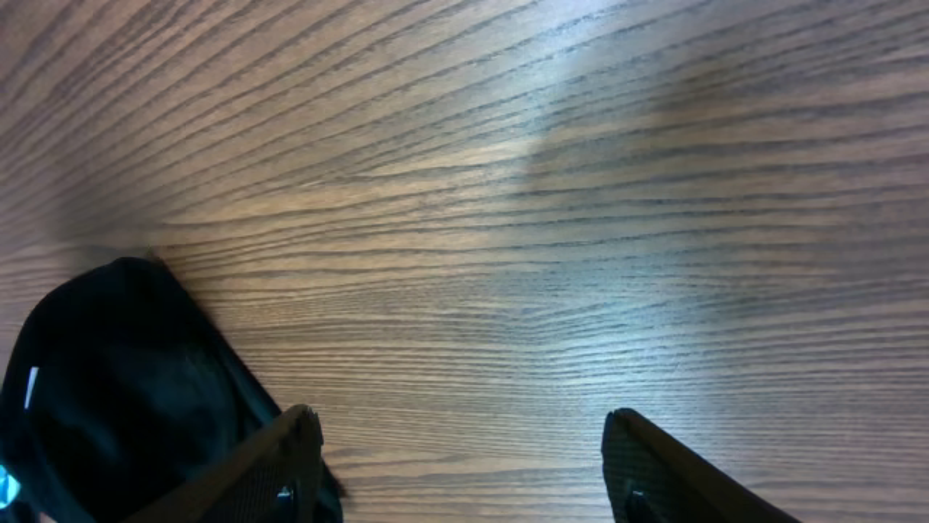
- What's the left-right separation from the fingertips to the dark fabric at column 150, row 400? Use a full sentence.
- The off-center distance of the dark fabric at column 150, row 400 from the gripper centerline is 18.1 cm to the left.
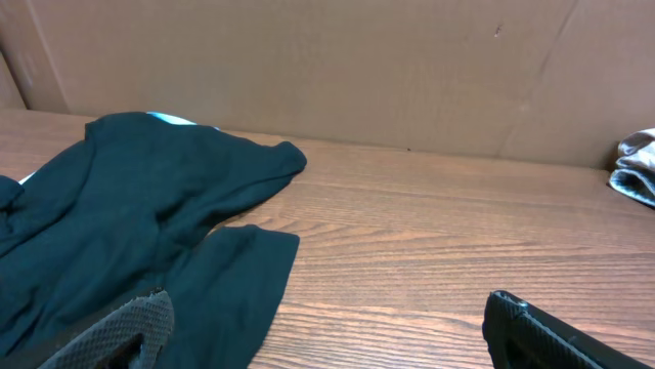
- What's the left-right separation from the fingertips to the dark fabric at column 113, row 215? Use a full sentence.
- The off-center distance of the dark fabric at column 113, row 215 from the gripper centerline is 19.9 cm to the left.
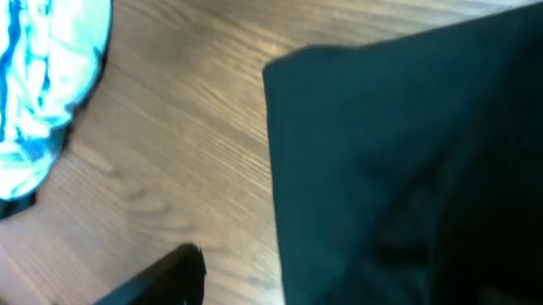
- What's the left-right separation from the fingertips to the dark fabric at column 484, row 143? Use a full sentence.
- The off-center distance of the dark fabric at column 484, row 143 from the gripper centerline is 8.0 cm to the right.
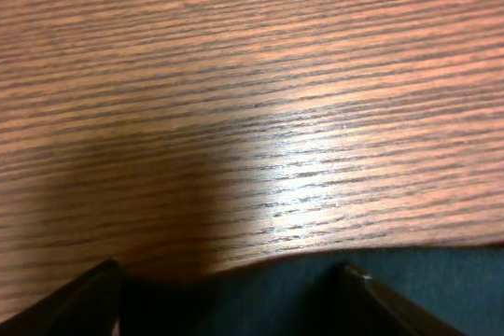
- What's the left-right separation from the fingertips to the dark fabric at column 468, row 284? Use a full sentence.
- The off-center distance of the dark fabric at column 468, row 284 from the gripper centerline is 7.9 cm to the right.
